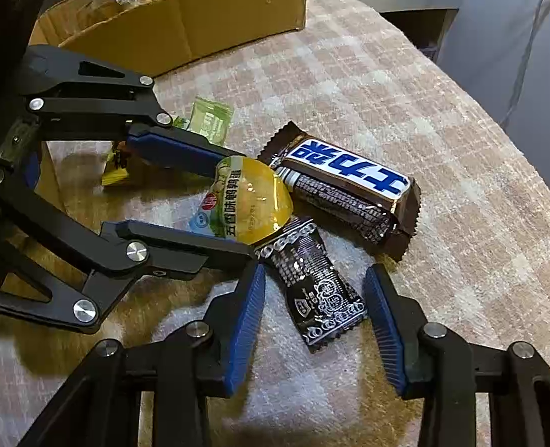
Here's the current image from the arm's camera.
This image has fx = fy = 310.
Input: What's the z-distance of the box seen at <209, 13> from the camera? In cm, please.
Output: 17.4 centimetres.
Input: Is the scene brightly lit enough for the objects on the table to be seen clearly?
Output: Yes, it is well lit
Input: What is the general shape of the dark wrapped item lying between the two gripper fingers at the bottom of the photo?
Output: Roughly rectangular
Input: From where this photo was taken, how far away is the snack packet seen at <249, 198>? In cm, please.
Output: 12.7 centimetres.
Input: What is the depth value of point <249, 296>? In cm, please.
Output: 10.0 centimetres.
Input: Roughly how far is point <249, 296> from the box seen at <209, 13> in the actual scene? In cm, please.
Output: 18.7 centimetres.
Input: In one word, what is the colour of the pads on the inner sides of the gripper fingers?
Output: Blue
